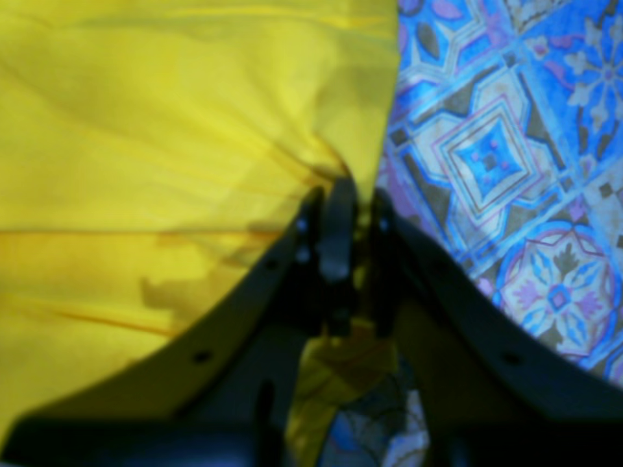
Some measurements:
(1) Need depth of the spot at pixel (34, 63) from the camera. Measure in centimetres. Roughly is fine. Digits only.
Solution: 13
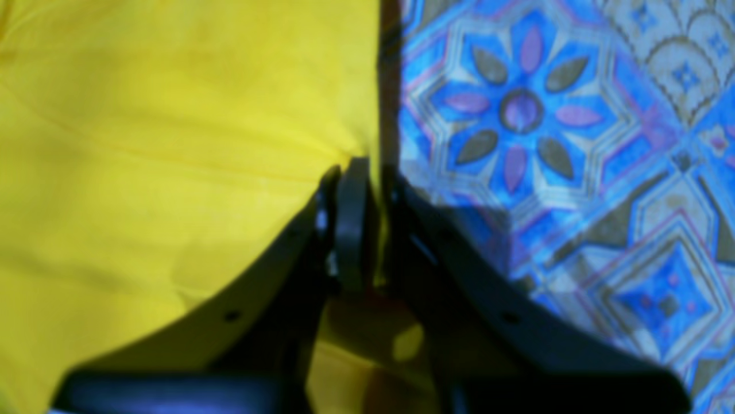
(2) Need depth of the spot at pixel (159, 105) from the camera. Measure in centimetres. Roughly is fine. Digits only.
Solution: 12
